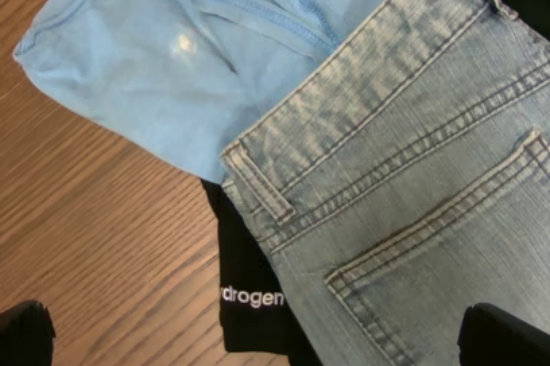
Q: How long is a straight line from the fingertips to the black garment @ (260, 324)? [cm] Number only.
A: 17.5
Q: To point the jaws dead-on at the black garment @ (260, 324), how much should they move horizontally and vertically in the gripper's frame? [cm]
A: 0.3 to the right, 12.3 down
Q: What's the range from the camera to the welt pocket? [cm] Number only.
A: 21.9
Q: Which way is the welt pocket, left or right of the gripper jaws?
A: right
